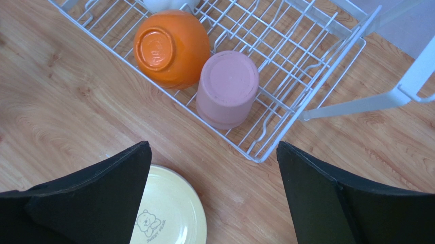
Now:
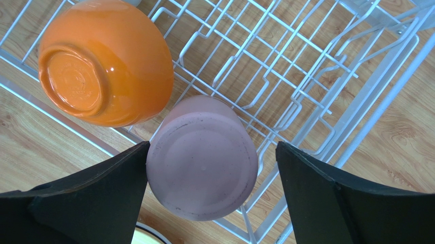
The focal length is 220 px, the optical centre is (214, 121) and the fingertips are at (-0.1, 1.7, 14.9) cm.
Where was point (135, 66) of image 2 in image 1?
[189, 47]
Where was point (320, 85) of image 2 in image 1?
[306, 75]
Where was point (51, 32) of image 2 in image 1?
[147, 23]
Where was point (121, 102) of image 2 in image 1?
[177, 66]
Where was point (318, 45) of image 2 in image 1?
[303, 47]
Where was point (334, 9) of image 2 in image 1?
[313, 28]
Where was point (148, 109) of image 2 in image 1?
[189, 77]
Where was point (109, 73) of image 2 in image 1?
[177, 44]
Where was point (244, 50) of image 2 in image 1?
[254, 48]
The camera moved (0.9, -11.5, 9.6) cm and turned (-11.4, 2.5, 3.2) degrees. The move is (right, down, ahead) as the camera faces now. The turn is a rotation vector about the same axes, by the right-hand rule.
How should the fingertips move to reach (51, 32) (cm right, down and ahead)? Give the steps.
In image 1: (147, 23)
Lens distortion: small
Without the rotation = (147, 23) rotated by (11.4, -2.5, -3.2) degrees = (120, -33)
Shift in x = 120 − 51 = 69 px
Pixels from centre = 120 − 214 = -94 px
Depth = (focal length × move right − pixels from centre × move ahead) / shift = (220 × 0.9 − (-94) × 9.6) / 69 = (198 − (-902.4)) / 69 = 1100.4 / 69 = 15.9 cm
Right of the camera ≈ -12.0 cm
Down from the camera ≈ -6.6 cm
From the fingertips = (right, down, depth) − fingertips = (-12.0, -6.6, 15.9) − (-0.1, 1.7, 14.9) = (-11.9, -8.3, 1.0) cm
Between the fingers? no
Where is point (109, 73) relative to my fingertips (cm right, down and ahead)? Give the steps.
In image 1: (177, 44)
Lens distortion: small
Without the rotation = (177, 44) rotated by (11.4, -2.5, -3.2) degrees = (157, -8)
Shift in y = -8 − 73 = -81 px
Pixels from centre = -8 − 121 = -129 px
Depth = (focal length × move down − pixels from centre × move ahead) / shift = (220 × (-11.5) − (-129) × 9.6) / (-81) = (-2530 − (-1238.4)) / (-81) = -1291.6 / (-81) = 15.9 cm
Right of the camera = (x − centre x) × depth / focal length = (109 − 214) × 15.9 / 220 = -7.6 cm
Down from the camera = (y − centre y) × depth / focal length = (73 − 121) × 15.9 / 220 = -3.5 cm
From the fingertips = (right, down, depth) − fingertips = (-7.6, -3.5, 15.9) − (-0.1, 1.7, 14.9) = (-7.5, -5.2, 1.0) cm
Between the fingers? no
